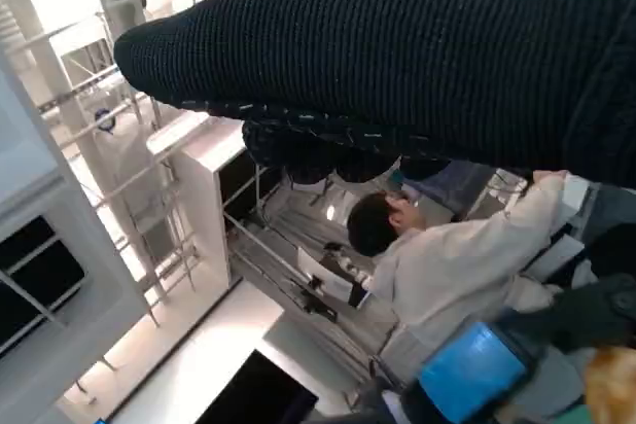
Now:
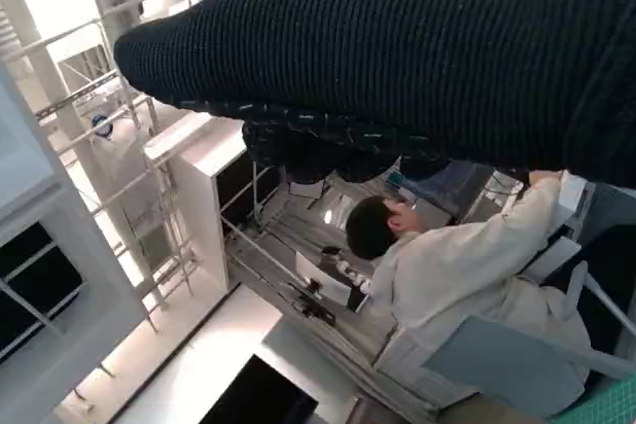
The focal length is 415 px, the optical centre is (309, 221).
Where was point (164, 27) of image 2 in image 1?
on the gripper
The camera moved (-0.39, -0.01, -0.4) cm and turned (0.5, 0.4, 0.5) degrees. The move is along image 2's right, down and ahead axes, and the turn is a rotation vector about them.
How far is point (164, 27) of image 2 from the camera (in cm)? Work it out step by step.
Same point in image 1: it moves with the camera, so can't triangulate
Depth by eye ≈ 8.5 cm
